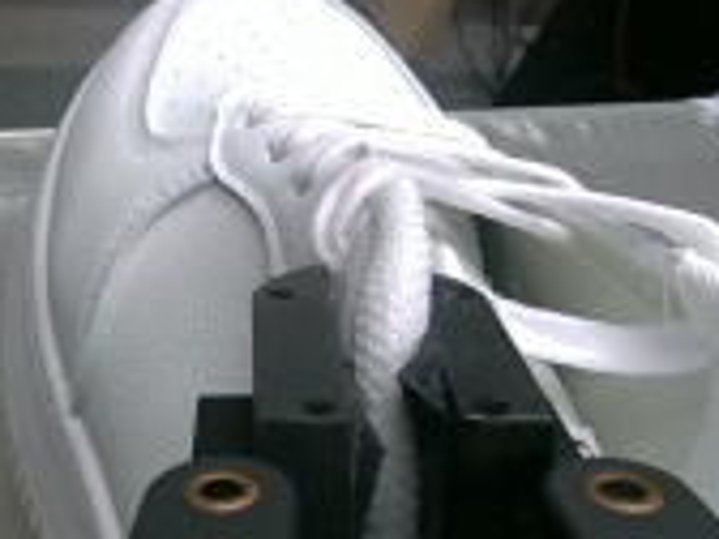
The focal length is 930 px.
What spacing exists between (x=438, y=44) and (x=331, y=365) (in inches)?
70.96

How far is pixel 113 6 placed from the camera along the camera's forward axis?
176.8 centimetres

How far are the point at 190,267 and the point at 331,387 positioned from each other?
0.08 m

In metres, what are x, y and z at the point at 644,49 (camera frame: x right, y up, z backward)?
(0.312, 0.242, -1.081)

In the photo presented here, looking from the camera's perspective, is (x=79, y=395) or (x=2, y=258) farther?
(x=2, y=258)

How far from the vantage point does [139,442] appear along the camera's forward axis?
14.5cm

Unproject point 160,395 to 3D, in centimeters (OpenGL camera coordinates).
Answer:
(-3.2, -2.0, -14.7)

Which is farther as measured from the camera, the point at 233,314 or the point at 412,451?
the point at 233,314

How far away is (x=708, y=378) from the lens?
5.01 inches

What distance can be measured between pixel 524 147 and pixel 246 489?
317 millimetres

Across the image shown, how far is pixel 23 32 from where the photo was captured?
63.64 inches

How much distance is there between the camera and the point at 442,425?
0.09m

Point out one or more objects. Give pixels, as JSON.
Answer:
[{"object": "white lace-up leather sneaker", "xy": [284, 250]}]

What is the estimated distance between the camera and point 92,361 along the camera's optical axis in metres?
0.16

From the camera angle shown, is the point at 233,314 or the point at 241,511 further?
the point at 233,314

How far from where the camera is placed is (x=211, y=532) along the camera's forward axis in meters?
0.07

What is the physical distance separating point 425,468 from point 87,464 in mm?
83

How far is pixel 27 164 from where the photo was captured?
26.7 cm
